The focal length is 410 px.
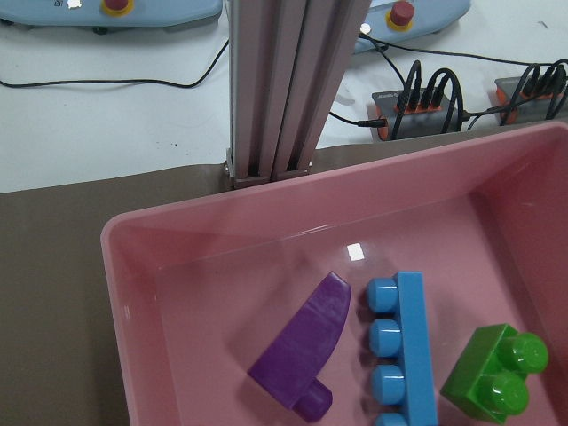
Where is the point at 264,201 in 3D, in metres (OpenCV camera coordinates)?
(-0.012, -0.009, 0.261)

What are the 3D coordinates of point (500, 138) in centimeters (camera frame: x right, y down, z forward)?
(14.7, -5.3, 28.1)

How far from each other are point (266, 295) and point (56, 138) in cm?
31.5

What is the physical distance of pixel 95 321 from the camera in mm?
305

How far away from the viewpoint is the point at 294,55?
0.205m

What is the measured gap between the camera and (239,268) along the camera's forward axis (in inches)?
13.06

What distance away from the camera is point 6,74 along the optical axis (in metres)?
0.481

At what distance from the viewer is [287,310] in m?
0.325

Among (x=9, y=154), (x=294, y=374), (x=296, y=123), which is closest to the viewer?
(x=296, y=123)

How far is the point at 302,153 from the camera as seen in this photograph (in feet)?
1.031

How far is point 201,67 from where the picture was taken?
0.518m

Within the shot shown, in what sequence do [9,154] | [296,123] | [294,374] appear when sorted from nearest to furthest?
1. [296,123]
2. [294,374]
3. [9,154]

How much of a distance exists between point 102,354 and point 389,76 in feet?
1.525

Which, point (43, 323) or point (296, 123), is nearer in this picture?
point (296, 123)

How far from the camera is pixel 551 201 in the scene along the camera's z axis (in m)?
0.319

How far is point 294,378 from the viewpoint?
0.291 metres

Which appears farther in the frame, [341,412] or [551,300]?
[551,300]

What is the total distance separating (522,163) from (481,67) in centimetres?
30.3

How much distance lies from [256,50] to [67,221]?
0.222m

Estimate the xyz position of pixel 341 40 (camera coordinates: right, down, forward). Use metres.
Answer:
(0.028, -0.086, 0.203)

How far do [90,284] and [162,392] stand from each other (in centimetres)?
10.8

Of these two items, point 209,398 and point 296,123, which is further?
point 209,398

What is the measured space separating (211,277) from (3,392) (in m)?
0.161
